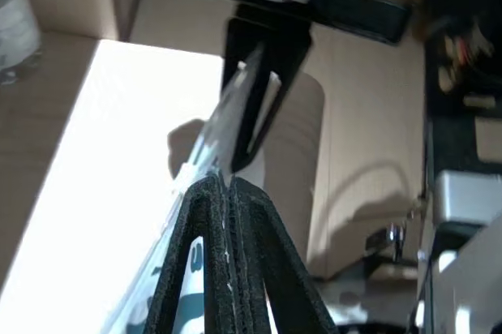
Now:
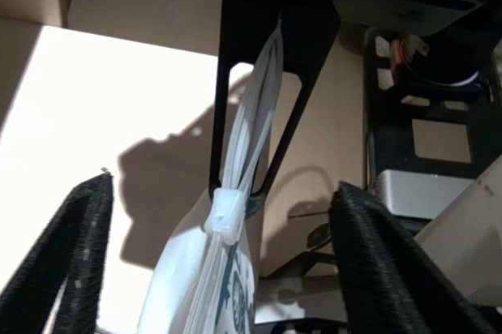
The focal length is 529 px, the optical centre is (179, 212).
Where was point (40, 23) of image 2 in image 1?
[98, 38]
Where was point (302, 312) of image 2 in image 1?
[365, 315]
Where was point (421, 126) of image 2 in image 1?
[484, 126]
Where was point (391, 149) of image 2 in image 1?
[450, 151]
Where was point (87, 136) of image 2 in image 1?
[140, 144]
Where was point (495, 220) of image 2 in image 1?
out of view
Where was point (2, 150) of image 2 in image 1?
[61, 158]
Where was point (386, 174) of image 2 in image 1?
[444, 177]
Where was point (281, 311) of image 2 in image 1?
[344, 313]
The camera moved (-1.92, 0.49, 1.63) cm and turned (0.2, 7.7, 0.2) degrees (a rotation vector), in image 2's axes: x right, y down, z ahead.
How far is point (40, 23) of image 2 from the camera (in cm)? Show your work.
Match in image 1: (98, 38)
Lens distortion: small
Without the rotation = (98, 38) rotated by (-0.2, -7.7, -0.2) degrees = (23, 35)
Shift in x = 23 - 40 = -17 px
Pixels from centre = 23 - 179 = -156 px
Depth = (focal length · move right - pixels from centre · move ahead) / shift = (529 · (-1.92) - (-156) · 1.63) / (-17) = (-1015.68 - (-254.28)) / (-17) = -761.4 / (-17) = 44.8 cm
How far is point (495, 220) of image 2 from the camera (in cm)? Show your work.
Match in image 1: out of view, so can't triangulate
Depth by eye ≈ 30.9 cm
